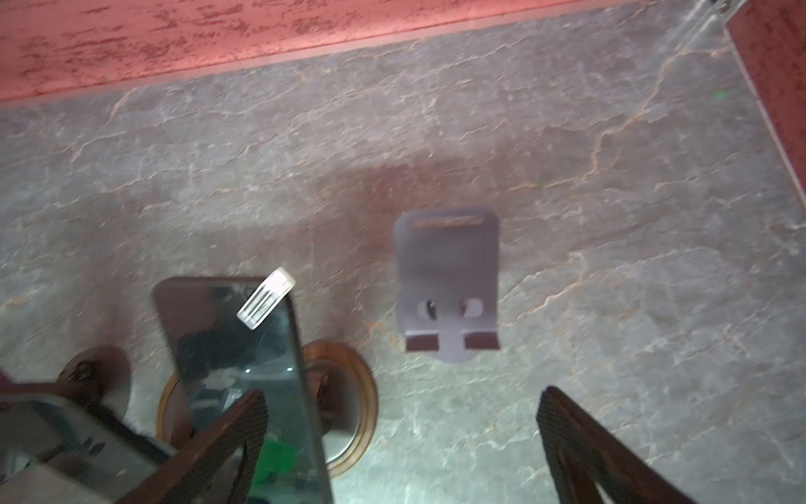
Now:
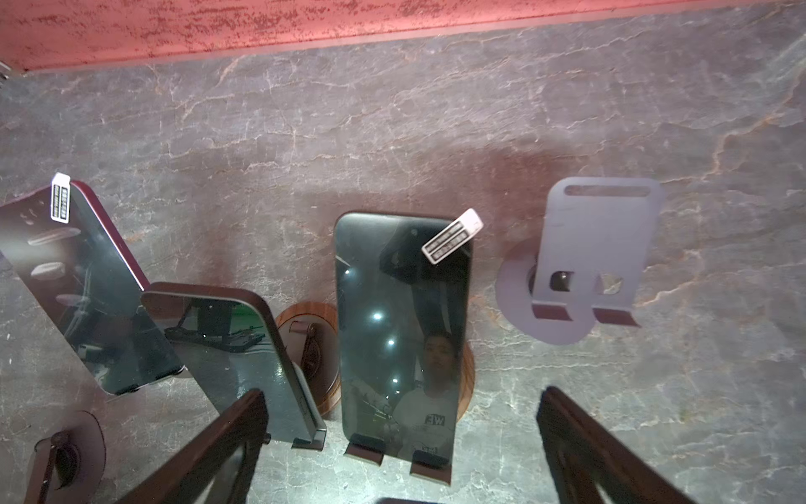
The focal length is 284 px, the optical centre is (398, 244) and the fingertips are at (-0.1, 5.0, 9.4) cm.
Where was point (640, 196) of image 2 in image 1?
[479, 223]
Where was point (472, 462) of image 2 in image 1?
[378, 495]
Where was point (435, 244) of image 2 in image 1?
[249, 309]
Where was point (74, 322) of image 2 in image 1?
out of view
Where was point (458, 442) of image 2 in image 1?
[364, 477]
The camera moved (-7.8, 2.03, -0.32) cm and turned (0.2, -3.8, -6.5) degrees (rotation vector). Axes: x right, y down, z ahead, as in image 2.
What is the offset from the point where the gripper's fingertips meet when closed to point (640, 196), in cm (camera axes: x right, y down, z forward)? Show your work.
Same point in image 1: (479, 223)
Lens distortion: small
With the camera's turn undone = (479, 223) rotated by (-0.2, 3.8, 6.5) degrees = (502, 234)
Disparity in x = 502 − 640 = -138 px
Pixels from centre = 502 − 398 = 104 px
Depth = (focal length × move right − pixels from centre × move ahead) / disparity = (284 × (-7.8) − 104 × (-0.32)) / (-138) = (-2215.2 − (-33.28)) / (-138) = -2181.92 / (-138) = 15.8 cm
Right of the camera ≈ 13.5 cm
Down from the camera ≈ -2.5 cm
From the fingertips = (right, down, depth) − fingertips = (13.5, -2.5, 15.8) − (-0.1, 5.0, 9.4) = (13.6, -7.5, 6.4) cm
Between the fingers? no
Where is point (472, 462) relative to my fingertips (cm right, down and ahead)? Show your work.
Same point in image 1: (378, 495)
Lens distortion: small
With the camera's turn undone = (378, 495) rotated by (-0.2, 3.8, 6.5) degrees = (369, 493)
Disparity in x = 369 − 472 = -103 px
Pixels from centre = 369 − 398 = -29 px
Depth = (focal length × move right − pixels from centre × move ahead) / disparity = (284 × (-7.8) − (-29) × (-0.32)) / (-103) = (-2215.2 − 9.28) / (-103) = -2224.48 / (-103) = 21.6 cm
Right of the camera ≈ 5.7 cm
Down from the camera ≈ 15.5 cm
From the fingertips = (right, down, depth) − fingertips = (5.7, 15.5, 21.6) − (-0.1, 5.0, 9.4) = (5.8, 10.5, 12.2) cm
Between the fingers? no
